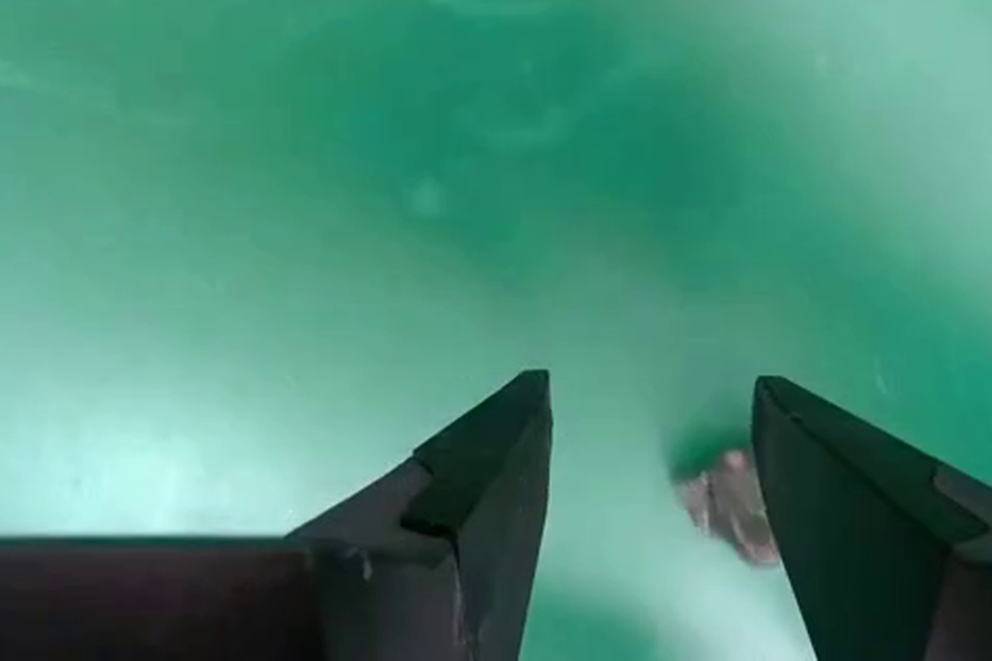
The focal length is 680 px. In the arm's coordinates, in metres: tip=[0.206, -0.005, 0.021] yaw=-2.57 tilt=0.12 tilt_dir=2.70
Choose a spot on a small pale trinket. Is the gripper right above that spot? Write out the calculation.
Small pale trinket: at (722, 504)
Spot straight below the gripper: (641, 341)
Error right in the image ≈ 0.019 m
Error up in the image ≈ -0.042 m
Image right, in the arm's axes = (cos(yaw), sin(yaw)) = (cos(-2.57), sin(-2.57)) = (-0.841, -0.541)
Image up, in the arm's axes = (-sin(yaw), cos(yaw)) = (0.541, -0.841)
Move = error right × image right + error up × image up = 0.019 × (-0.841, -0.541) + (-0.042) × (0.541, -0.841) = (-0.039, 0.025) m
New position = tip + move = (0.206, -0.005) + (-0.039, 0.025) = (0.167, 0.020) m
Length of the move = √((-0.039)² + 0.025²) = 0.046 m
Lined up (within 0.02 m)? 0.046 ≥ 0.02, so no
